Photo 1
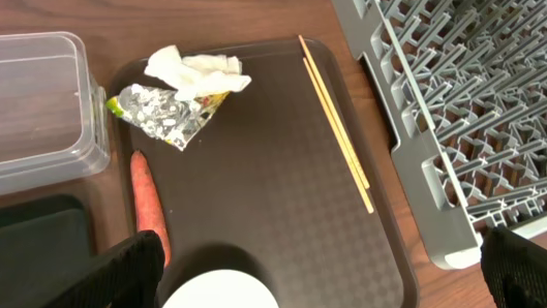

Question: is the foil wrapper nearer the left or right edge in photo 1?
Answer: left

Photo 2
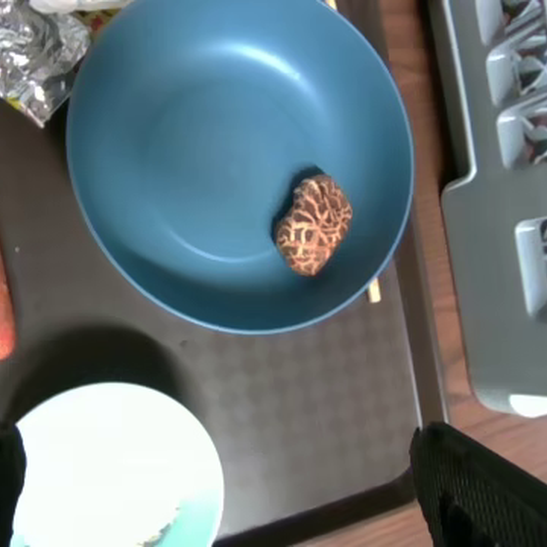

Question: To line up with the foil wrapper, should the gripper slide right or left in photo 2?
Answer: left

